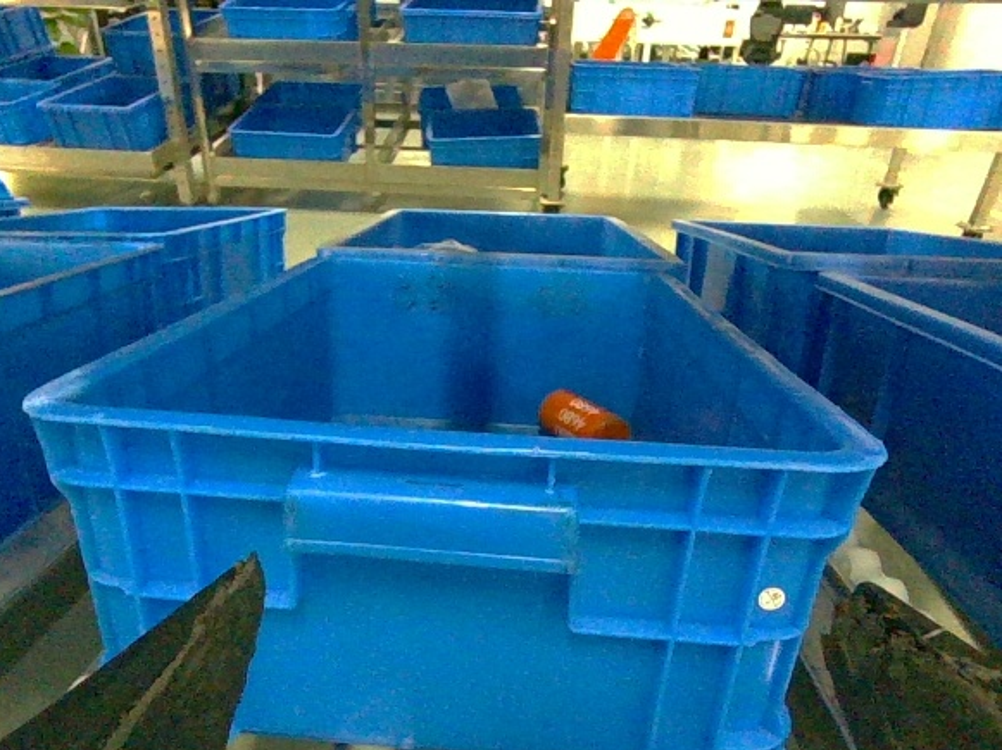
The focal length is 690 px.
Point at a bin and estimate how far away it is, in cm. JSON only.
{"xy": [418, 468], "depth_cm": 24.6}
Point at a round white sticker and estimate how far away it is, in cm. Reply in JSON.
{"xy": [768, 597], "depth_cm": 26.4}
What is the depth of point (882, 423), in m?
0.54
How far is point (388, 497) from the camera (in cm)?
24.0
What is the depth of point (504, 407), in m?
0.67
